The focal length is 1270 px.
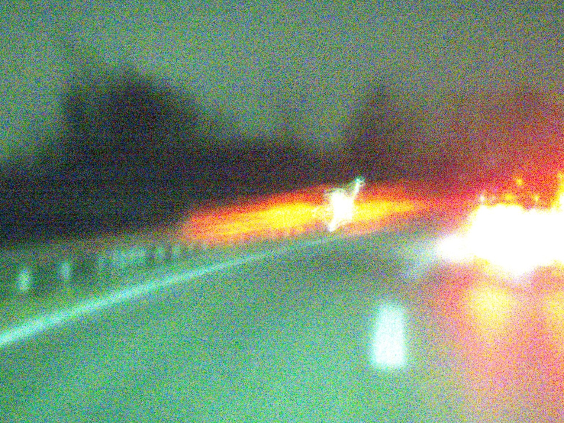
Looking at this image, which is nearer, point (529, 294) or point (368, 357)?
point (368, 357)

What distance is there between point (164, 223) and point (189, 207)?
22.4 ft

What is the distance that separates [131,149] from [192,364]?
90.0 ft

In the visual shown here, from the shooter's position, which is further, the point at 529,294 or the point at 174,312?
the point at 529,294

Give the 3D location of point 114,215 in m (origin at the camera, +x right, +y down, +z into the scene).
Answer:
(-4.97, 0.13, 37.88)

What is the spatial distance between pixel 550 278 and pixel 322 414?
11.9 metres

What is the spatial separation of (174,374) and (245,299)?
7.94 metres

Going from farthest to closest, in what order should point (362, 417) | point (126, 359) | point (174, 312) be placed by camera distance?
point (174, 312) → point (126, 359) → point (362, 417)

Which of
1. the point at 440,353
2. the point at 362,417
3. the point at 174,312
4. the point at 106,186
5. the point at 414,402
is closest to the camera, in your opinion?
the point at 362,417

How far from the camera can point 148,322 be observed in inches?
591

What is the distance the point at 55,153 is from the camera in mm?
45882

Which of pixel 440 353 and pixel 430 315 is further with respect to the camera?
pixel 430 315

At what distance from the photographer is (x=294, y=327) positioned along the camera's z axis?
14.6m

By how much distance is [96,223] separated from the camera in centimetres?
3707

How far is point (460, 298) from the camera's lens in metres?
19.3

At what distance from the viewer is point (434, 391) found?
33.7 feet

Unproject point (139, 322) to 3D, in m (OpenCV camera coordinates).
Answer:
(-1.67, 1.29, 14.93)

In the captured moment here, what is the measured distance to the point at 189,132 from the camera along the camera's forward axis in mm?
37606

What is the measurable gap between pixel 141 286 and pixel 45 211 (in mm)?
19610

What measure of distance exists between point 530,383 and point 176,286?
10.3 m

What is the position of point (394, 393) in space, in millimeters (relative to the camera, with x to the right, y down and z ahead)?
(885, 1416, 9994)

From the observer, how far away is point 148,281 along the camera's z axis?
20614mm

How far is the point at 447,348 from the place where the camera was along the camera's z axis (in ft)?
42.9
